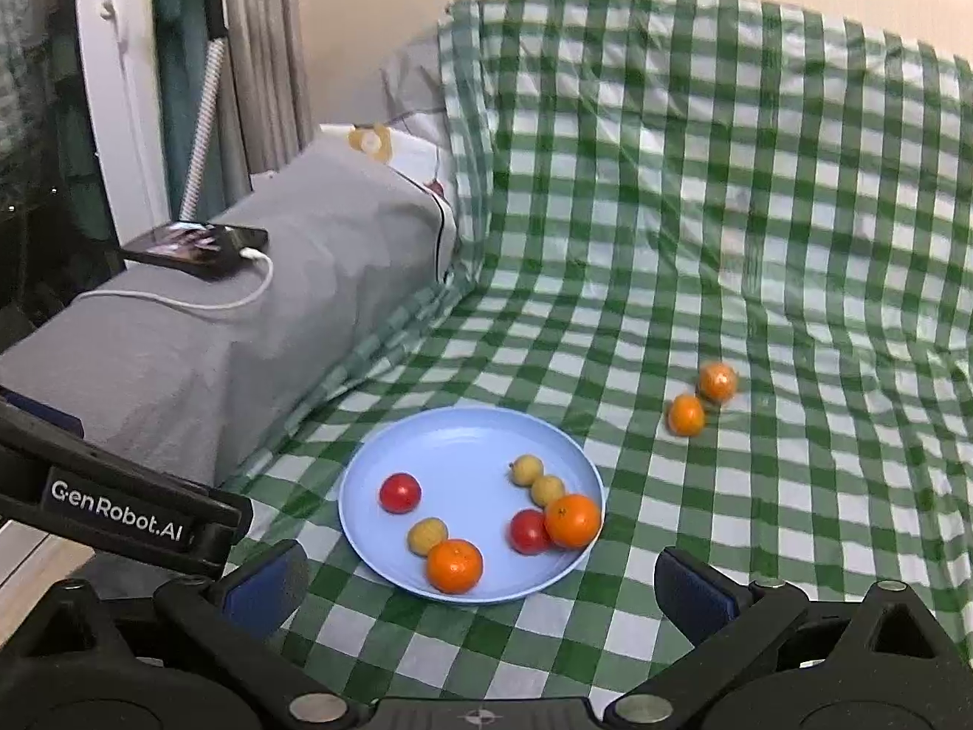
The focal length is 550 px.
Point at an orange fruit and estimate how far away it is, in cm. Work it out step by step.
Location: (455, 562)
Endpoints: (426, 566), (482, 566)
Size in the image = 482 − 426 = 56 px
Physical size ≈ 3.7 cm
Depth = focal length × physical size ÷ size in the image = 550 × 3.7 ÷ 56 = 36.3 cm
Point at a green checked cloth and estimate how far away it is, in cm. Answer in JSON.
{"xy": [820, 205], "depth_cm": 57.7}
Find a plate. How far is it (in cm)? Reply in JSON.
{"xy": [459, 452], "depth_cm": 46.3}
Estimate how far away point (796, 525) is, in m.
0.397
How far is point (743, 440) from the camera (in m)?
0.483
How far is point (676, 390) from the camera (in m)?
0.541
